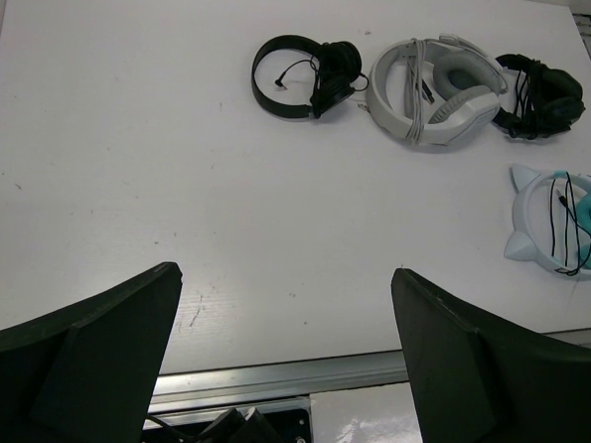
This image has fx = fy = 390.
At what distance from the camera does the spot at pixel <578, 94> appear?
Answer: 68.1cm
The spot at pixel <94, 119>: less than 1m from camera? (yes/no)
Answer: yes
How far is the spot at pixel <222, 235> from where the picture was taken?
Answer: 52.6cm
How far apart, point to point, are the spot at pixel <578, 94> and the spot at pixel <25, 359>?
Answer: 85.9cm
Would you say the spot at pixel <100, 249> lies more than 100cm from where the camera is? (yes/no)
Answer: no
